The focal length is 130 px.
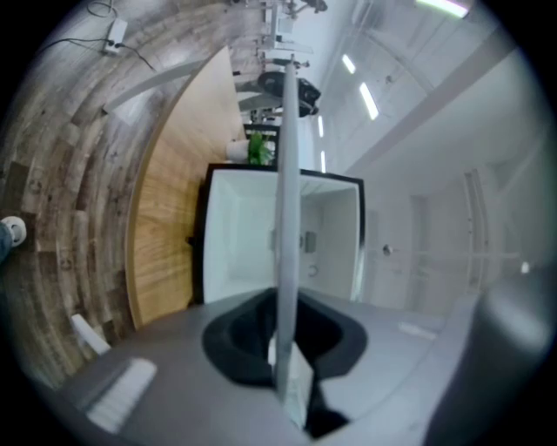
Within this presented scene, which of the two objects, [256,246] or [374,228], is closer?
[256,246]

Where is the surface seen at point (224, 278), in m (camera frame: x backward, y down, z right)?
(-0.420, 0.196, -0.191)

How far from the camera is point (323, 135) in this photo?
4.034m

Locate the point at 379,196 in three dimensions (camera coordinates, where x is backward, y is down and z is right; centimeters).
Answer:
(-215.9, -50.4, 194.6)

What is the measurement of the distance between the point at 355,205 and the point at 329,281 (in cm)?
28.2

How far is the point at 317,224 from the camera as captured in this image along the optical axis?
53.2 cm

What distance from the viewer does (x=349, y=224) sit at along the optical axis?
0.364 m

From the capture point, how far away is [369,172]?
1.535 m

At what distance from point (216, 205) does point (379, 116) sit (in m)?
3.316

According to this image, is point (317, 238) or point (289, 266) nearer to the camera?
point (289, 266)

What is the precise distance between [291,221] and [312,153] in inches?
202.16

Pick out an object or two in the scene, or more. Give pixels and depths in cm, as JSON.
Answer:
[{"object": "shelf", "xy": [239, 226], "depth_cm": 50.4}]

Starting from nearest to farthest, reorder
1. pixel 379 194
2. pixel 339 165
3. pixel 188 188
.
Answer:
pixel 188 188, pixel 379 194, pixel 339 165

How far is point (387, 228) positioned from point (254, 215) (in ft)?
9.986

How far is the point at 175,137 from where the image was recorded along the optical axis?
19.6cm

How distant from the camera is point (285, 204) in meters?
0.079

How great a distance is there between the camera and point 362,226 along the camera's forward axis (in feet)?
1.107

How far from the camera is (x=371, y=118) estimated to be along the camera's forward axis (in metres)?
1.939
